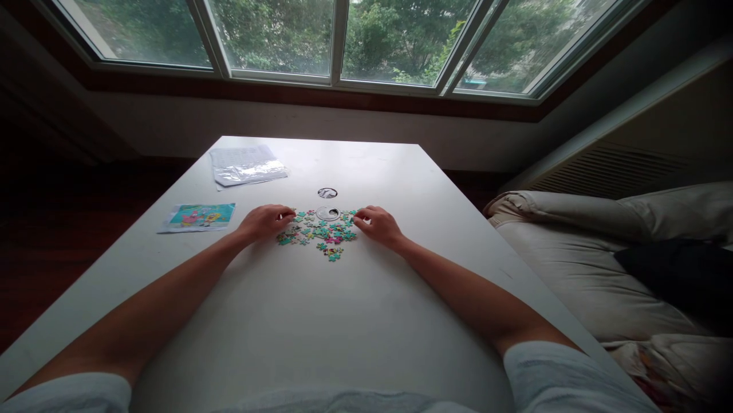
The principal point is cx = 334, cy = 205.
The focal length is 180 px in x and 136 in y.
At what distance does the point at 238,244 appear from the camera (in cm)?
33.1

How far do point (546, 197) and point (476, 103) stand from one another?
972 millimetres

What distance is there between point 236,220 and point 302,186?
229 millimetres

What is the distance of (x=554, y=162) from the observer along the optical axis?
143.4 cm

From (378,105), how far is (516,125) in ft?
3.859

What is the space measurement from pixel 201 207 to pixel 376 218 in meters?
0.460

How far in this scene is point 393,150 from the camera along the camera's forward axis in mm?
798

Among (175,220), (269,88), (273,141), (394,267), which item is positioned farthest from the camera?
(269,88)

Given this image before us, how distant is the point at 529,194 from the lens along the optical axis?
42.40 inches

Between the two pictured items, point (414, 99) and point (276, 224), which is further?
point (414, 99)

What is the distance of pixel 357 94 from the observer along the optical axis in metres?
1.212

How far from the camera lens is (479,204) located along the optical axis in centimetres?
179.2

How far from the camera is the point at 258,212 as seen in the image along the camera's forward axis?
37.6 centimetres

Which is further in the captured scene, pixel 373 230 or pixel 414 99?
pixel 414 99

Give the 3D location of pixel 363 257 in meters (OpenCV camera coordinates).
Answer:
(0.063, 0.152, 0.393)

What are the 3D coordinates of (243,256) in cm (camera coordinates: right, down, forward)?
(-19.4, 14.3, 38.0)

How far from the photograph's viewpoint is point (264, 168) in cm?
62.1

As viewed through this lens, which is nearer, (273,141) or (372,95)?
(273,141)

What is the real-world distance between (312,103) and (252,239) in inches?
55.04

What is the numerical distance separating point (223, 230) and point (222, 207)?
0.305 feet

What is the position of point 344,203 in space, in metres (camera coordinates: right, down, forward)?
(0.028, -0.007, 0.520)

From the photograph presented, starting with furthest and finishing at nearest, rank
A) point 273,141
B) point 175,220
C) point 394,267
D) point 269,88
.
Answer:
point 269,88
point 273,141
point 175,220
point 394,267

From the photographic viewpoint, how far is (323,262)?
382 millimetres
